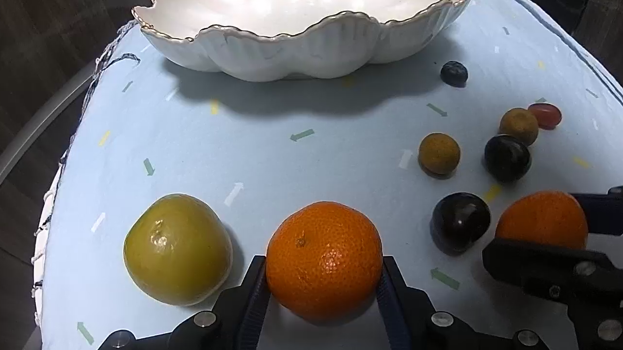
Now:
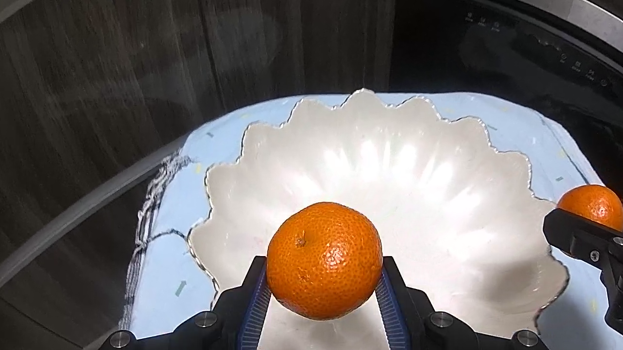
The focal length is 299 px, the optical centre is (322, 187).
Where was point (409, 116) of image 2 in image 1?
out of view
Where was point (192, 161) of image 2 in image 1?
hidden
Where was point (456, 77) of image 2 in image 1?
out of view
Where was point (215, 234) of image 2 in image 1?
[155, 13]
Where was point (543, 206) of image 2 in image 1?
out of view
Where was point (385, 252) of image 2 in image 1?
[307, 20]
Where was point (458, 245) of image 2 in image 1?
[378, 13]
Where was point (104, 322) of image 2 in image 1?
hidden
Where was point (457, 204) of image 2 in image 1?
out of view
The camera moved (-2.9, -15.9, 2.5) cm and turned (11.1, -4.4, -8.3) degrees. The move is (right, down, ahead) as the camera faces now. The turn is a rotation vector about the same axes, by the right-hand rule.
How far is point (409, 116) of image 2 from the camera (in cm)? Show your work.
Same point in image 1: out of view, so can't triangulate
Estimated depth ≈ 29.8 cm
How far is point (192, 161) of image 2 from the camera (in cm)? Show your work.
Same point in image 1: hidden, so can't triangulate
Estimated depth ≈ 32.9 cm
